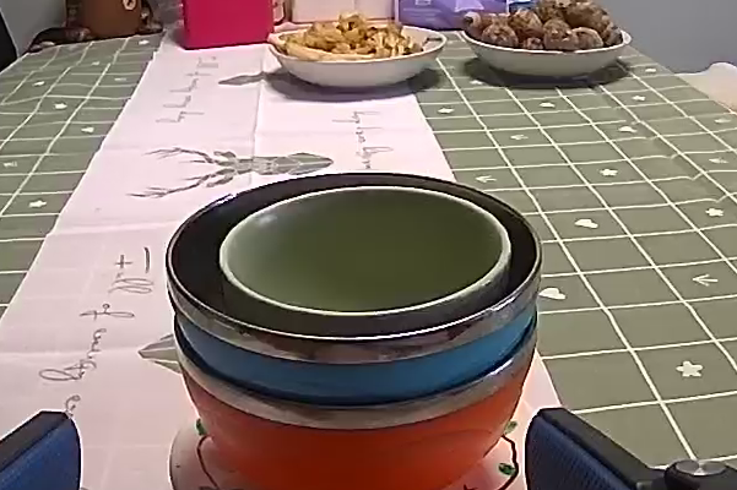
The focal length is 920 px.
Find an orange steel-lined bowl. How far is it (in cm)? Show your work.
Pixel: (381, 471)
Edge pixels: (216, 442), (505, 426)
Apparent size = √((505 - 216)² + (442 - 426)²) = 289 px
Real size ≈ 9.6 cm
Distance from the camera = focal length × real size / apparent size = 920 × 9.6 / 289 = 30.6 cm
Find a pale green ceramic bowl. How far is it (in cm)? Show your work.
Pixel: (341, 260)
Edge pixels: (220, 266), (509, 253)
Apparent size = √((509 - 220)² + (266 - 253)²) = 289 px
Real size ≈ 9.5 cm
Distance from the camera = focal length × real size / apparent size = 920 × 9.5 / 289 = 30.2 cm
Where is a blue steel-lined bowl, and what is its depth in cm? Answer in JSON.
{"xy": [280, 376], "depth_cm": 26.9}
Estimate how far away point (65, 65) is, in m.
1.125
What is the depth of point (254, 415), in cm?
27.7
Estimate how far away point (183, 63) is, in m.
1.097
